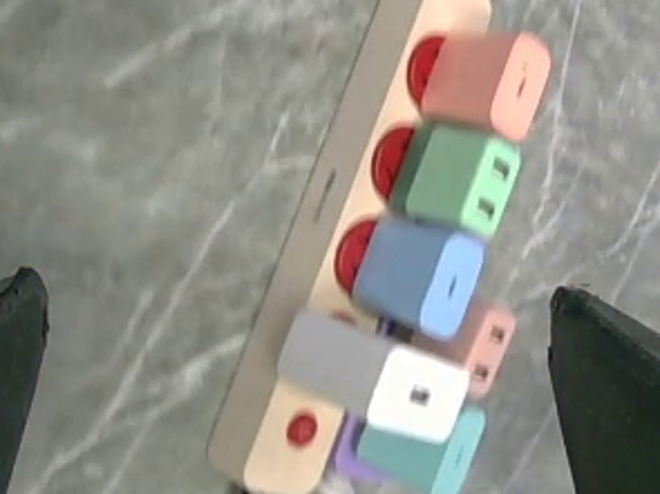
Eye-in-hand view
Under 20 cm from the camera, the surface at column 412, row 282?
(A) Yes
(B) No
(B) No
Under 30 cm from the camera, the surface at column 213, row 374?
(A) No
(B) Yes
(A) No
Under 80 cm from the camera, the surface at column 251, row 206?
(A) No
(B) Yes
(B) Yes
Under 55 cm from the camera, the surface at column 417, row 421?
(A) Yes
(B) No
(A) Yes
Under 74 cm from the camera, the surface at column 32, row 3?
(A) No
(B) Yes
(B) Yes
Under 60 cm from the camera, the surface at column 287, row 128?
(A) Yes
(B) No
(A) Yes
